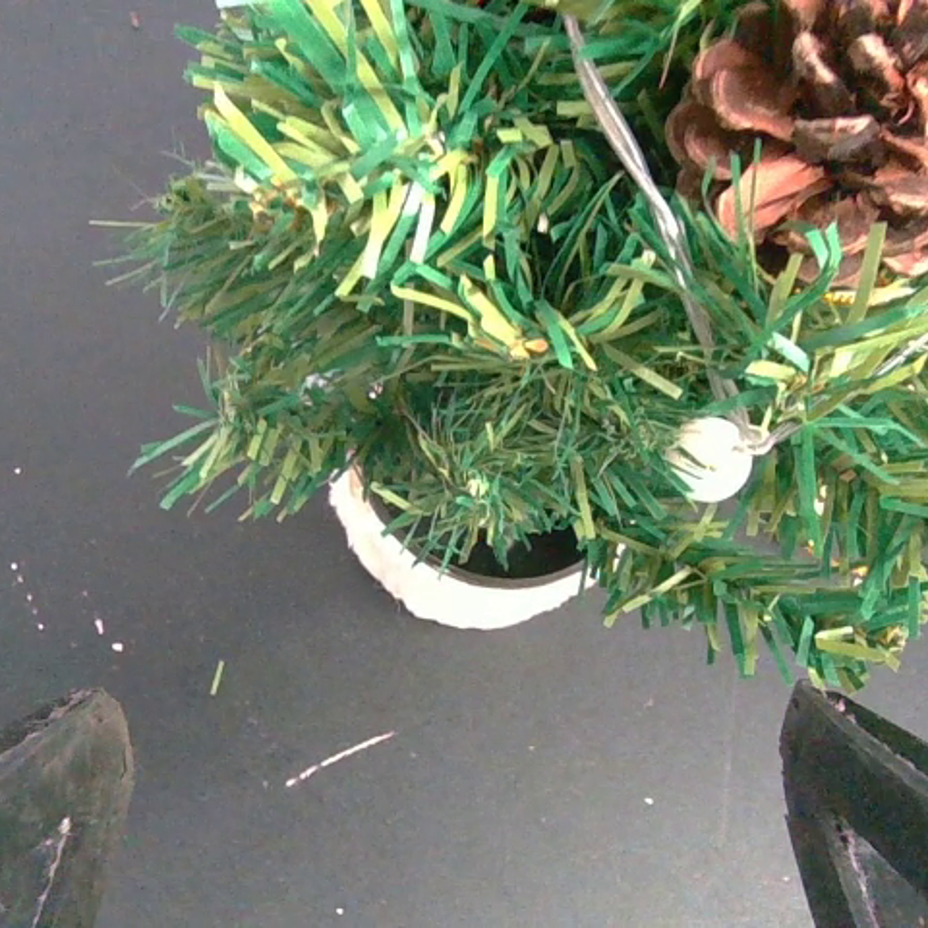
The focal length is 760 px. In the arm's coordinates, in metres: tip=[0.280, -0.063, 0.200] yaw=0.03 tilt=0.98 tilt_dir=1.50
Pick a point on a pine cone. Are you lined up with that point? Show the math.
Pine cone: at (874, 107)
Spot straight below the gripper: (380, 845)
Offset right in the picture: about 0.040 m
Offset up in the picture: about 0.060 m
Picture right, in the arm's axes = (cos(yaw), sin(yaw)) = (cos(0.03), sin(0.03)) = (1.000, 0.030)
Picture up, in the arm's axes = (-sin(yaw), cos(yaw)) = (-0.030, 1.000)
Move = offset right * picture right + offset up * picture up = 0.040 * (1.000, 0.030) + 0.060 * (-0.030, 1.000) = (0.038, 0.061) m
Goal = tip + move = (0.280, -0.063) + (0.038, 0.061) = (0.318, -0.002) m
Length of the move = sqrt(0.038^2 + 0.061^2) = 0.072 m
Lined up (within 0.02 m)? 0.072 >= 0.02, so no
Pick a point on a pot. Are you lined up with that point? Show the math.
Pot: at (459, 598)
Spot straight below the gripper: (380, 845)
Offset right in the picture: about 0.020 m
Offset up in the picture: about 0.076 m
Picture right, in the arm's axes = (cos(yaw), sin(yaw)) = (cos(0.03), sin(0.03)) = (1.000, 0.030)
Picture up, in the arm's axes = (-sin(yaw), cos(yaw)) = (-0.030, 1.000)
Move = offset right * picture right + offset up * picture up = 0.020 * (1.000, 0.030) + 0.076 * (-0.030, 1.000) = (0.018, 0.077) m
Goal = tip + move = (0.280, -0.063) + (0.018, 0.077) = (0.298, 0.014) m
Length of the move = sqrt(0.018^2 + 0.077^2) = 0.079 m
Lined up (within 0.02 m)? 0.079 >= 0.02, so no
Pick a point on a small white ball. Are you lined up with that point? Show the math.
Small white ball: at (708, 455)
Spot straight below the gripper: (380, 845)
Offset right in the picture: about 0.044 m
Offset up in the picture: about 0.050 m
Picture right, in the arm's axes = (cos(yaw), sin(yaw)) = (cos(0.03), sin(0.03)) = (1.000, 0.030)
Picture up, in the arm's axes = (-sin(yaw), cos(yaw)) = (-0.030, 1.000)
Move = offset right * picture right + offset up * picture up = 0.044 * (1.000, 0.030) + 0.050 * (-0.030, 1.000) = (0.042, 0.051) m
Goal = tip + move = (0.280, -0.063) + (0.042, 0.051) = (0.322, -0.012) m
Length of the move = sqrt(0.042^2 + 0.051^2) = 0.066 m
Lined up (within 0.02 m)? 0.066 >= 0.02, so no
